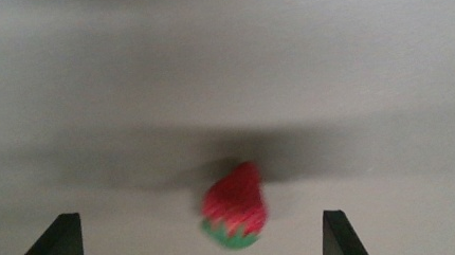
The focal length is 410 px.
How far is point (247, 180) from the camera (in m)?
0.193
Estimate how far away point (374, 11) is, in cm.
17.7
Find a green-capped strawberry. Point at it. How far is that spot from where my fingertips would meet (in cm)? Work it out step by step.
Where the fingertips would meet: pixel (203, 219), depth ≈ 16.4 cm
Green-capped strawberry: pixel (236, 205), depth ≈ 18.3 cm
Forward = object depth − fingertip depth = 18.3 − 16.4 = 1.9 cm
Right of the fingertips ≈ 1.4 cm
Down from the fingertips ≈ 0.1 cm
Distance = √(forward² + right² + down²) = √(1.9² + 1.4² + 0.1²) = 2.4 cm
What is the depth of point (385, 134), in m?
0.196
